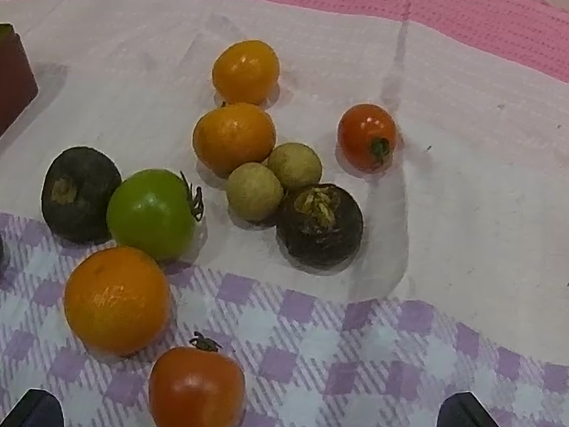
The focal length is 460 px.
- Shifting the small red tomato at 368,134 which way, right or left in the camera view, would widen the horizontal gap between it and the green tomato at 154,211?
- Right
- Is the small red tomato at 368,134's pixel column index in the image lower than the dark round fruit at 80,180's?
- No
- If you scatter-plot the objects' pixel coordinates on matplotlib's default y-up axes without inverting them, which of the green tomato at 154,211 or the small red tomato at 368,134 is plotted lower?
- The small red tomato
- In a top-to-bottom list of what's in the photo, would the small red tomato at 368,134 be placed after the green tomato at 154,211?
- No
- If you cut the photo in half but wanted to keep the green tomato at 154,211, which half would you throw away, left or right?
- Right
